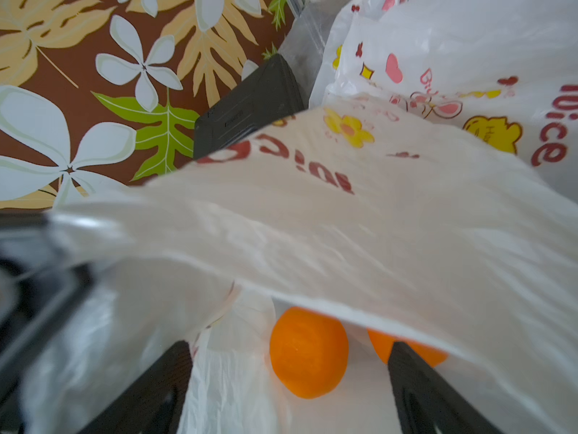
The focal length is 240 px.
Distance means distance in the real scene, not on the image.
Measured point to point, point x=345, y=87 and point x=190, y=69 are 36.4 centimeters apart.
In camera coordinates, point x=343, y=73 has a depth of 35.7 centimeters.
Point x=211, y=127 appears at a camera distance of 47.7 centimeters.
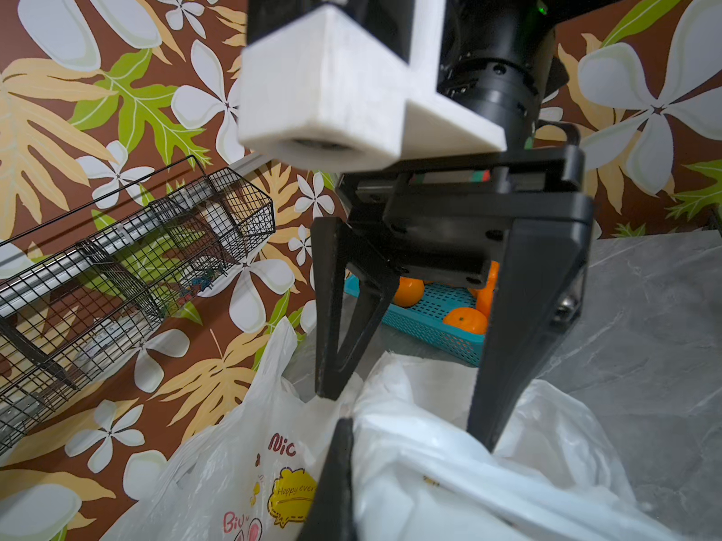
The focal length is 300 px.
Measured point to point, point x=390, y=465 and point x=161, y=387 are 58.9 centimeters apart.
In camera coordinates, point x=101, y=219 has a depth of 45.5 centimeters.
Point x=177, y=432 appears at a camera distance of 53.7 centimeters.
